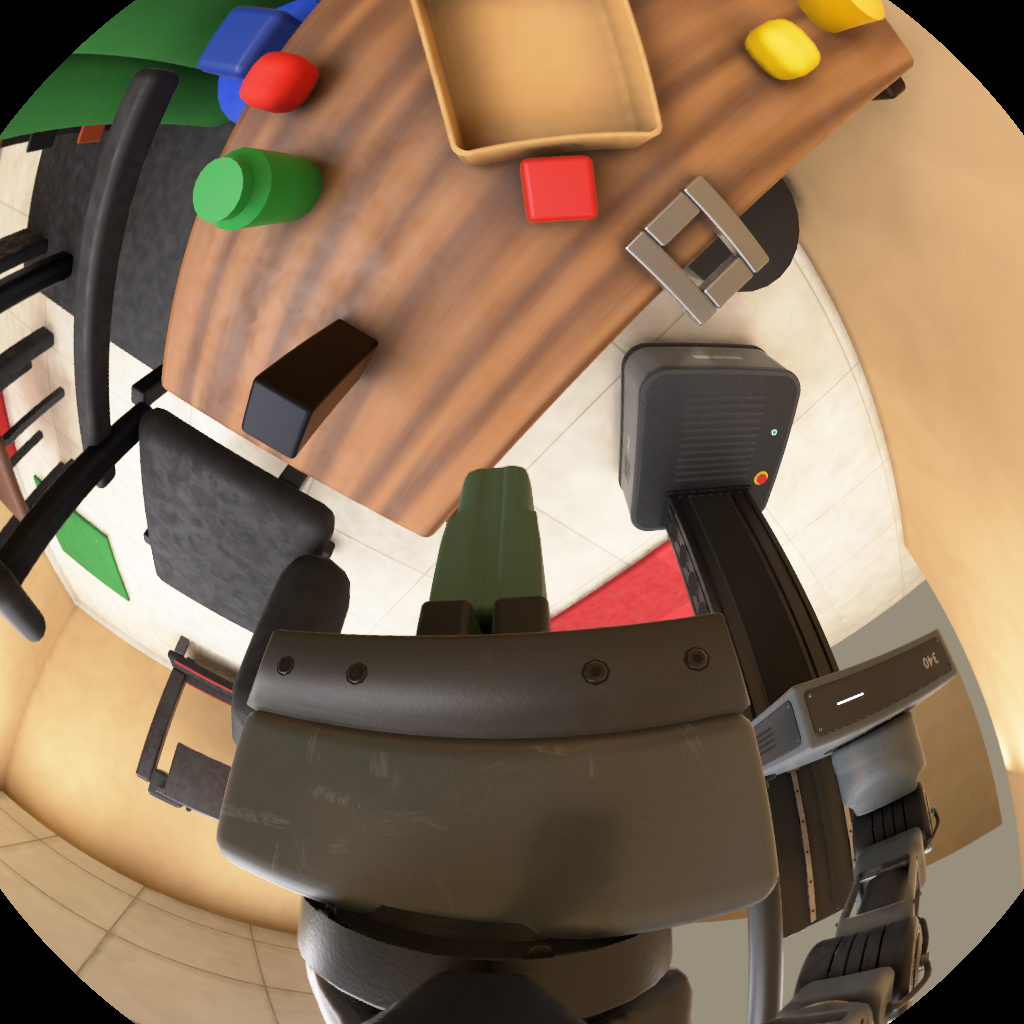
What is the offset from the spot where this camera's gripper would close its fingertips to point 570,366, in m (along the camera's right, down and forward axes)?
(0.051, -0.121, 0.171)

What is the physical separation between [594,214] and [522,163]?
0.06 m

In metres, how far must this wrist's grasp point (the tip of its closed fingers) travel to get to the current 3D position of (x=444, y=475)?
0.26

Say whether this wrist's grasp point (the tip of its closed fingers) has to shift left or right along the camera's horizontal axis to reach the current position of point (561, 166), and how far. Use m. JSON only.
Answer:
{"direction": "right", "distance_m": 0.032}

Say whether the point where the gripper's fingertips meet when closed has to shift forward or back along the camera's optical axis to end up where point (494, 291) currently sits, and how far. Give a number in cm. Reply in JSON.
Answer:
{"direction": "forward", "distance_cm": 12.9}

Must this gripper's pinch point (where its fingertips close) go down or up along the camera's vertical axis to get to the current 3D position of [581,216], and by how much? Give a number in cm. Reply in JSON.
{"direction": "up", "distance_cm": 18.4}

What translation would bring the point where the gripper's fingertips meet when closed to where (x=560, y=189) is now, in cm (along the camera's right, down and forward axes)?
(3.2, -19.6, 4.3)

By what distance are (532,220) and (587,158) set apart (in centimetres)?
5.6

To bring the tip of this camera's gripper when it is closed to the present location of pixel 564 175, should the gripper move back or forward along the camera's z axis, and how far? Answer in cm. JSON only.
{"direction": "forward", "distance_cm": 3.6}

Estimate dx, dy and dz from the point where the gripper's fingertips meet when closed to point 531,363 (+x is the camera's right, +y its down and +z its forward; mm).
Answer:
(19, -123, 170)

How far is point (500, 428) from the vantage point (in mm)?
345

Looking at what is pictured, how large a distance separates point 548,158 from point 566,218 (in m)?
0.04

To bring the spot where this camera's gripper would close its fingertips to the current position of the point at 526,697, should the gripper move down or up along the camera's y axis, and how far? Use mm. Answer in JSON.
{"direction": "down", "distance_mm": 30}

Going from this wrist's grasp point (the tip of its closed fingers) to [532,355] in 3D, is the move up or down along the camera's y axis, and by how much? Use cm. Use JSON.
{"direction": "up", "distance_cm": 12.8}

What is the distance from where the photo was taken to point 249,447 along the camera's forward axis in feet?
3.91

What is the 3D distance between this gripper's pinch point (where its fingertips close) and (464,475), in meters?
0.26

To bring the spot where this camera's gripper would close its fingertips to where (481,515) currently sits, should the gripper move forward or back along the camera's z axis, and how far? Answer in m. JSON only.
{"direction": "back", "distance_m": 0.029}

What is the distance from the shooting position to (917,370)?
0.55 metres

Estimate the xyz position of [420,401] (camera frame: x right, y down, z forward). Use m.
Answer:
(-0.082, -0.099, 0.326)

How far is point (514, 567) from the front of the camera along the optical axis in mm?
86
